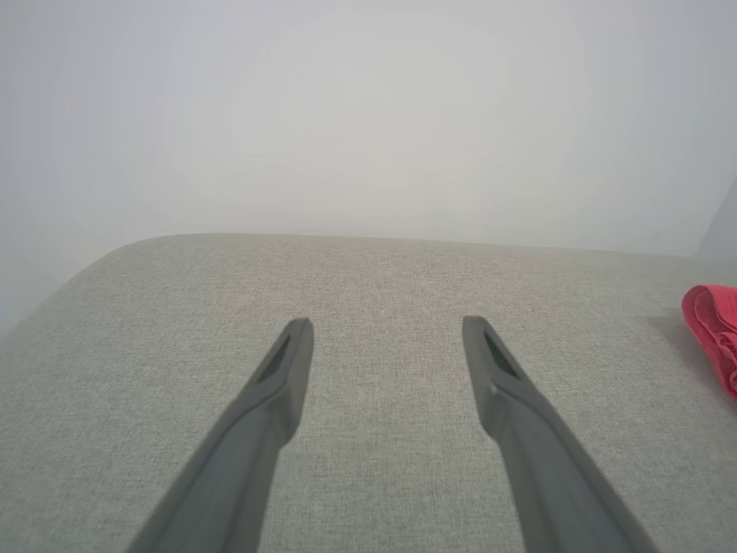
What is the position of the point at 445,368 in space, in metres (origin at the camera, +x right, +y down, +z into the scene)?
(0.056, 0.066, 0.269)

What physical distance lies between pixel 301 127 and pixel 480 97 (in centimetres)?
28.6

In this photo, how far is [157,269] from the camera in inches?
16.16

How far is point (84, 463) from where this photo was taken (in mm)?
214

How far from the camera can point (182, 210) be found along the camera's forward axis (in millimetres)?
672

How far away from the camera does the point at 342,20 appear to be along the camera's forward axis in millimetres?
510

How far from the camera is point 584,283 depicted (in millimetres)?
375

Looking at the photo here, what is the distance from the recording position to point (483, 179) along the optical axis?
2.070 ft

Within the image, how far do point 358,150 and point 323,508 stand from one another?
1.736 ft

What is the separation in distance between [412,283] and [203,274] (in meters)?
0.21

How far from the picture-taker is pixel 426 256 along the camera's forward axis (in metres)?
0.42

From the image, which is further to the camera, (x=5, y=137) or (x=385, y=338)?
(x=5, y=137)

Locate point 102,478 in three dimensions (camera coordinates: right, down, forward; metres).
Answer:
(-0.141, 0.108, 0.207)

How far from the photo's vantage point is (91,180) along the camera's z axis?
2.123 ft

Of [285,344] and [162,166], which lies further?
[162,166]

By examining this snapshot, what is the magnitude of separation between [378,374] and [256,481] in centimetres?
20.1

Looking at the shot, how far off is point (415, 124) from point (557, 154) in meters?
0.25

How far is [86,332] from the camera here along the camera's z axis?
318 mm

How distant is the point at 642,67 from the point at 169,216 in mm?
818

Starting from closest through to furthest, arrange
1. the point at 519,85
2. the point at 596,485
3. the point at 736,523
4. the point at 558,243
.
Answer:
the point at 596,485, the point at 736,523, the point at 519,85, the point at 558,243

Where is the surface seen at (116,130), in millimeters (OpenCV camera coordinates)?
(-398, -231, 602)

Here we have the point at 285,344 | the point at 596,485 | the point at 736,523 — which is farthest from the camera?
the point at 736,523
